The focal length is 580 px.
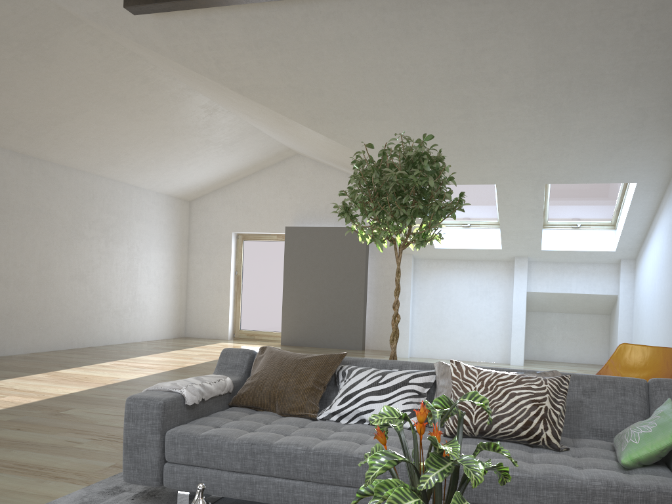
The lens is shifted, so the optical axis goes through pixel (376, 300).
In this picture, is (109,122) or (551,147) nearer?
(551,147)

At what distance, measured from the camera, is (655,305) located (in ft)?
23.8

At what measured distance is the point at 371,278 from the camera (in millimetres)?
10867

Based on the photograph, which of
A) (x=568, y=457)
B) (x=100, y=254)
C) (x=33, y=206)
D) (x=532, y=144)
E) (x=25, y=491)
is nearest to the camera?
(x=568, y=457)

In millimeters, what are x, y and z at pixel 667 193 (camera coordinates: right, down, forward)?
(3454, -1264, 6919)

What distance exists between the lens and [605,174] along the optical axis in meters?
6.86

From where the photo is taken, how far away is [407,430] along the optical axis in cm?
273

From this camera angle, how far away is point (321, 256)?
10.8 meters

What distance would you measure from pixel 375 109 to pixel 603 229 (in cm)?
422

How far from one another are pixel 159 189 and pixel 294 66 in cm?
584

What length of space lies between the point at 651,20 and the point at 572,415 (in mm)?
3722

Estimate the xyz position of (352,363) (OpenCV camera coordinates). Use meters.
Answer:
(-0.13, 0.35, 3.19)

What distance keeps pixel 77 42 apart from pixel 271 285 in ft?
19.9

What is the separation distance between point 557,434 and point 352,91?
4656 mm

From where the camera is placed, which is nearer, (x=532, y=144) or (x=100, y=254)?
(x=532, y=144)

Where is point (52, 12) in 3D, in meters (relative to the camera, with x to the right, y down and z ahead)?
(-3.15, -2.80, 5.66)

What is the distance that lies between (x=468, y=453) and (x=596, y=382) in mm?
872

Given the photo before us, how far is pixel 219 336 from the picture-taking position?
11.7 metres

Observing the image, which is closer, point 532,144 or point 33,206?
point 532,144

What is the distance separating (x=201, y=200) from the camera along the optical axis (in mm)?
11816

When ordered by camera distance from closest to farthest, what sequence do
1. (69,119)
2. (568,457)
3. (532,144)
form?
(568,457)
(532,144)
(69,119)

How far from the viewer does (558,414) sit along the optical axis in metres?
2.54

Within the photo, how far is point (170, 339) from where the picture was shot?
11.2 meters
